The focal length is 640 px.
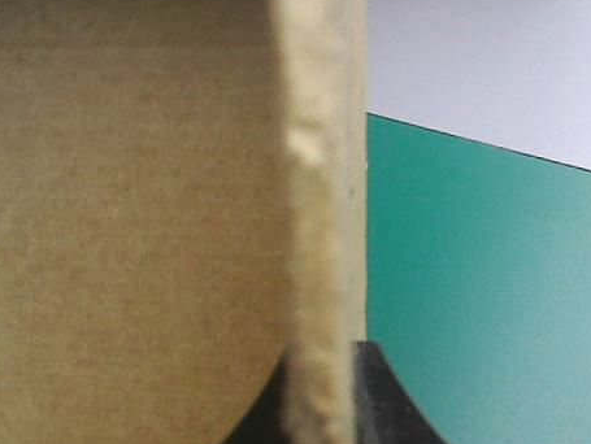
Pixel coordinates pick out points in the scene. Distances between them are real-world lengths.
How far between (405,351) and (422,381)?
0.089ft

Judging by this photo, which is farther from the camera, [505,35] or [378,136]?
[505,35]

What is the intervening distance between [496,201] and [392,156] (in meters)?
0.111

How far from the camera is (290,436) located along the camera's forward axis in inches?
3.38

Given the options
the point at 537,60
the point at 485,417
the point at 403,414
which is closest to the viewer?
the point at 403,414

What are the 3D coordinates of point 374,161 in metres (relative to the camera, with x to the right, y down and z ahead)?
(0.075, -0.057, 0.604)

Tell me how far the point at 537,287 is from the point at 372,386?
418 mm

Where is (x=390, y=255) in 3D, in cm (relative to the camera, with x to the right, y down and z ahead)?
(8.0, 2.8, 53.9)

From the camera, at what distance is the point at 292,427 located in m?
0.088

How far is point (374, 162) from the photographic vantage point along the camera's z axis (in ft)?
1.979

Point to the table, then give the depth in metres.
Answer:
[533,329], 0.463 metres

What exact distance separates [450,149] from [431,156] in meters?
0.017

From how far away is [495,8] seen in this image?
1.687 m

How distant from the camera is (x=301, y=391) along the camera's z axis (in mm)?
98

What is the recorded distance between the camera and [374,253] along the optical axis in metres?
0.544

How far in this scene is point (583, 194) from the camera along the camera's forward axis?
51.3 centimetres

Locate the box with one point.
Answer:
(94,199)

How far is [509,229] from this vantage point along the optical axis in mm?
517

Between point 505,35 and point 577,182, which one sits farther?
point 505,35
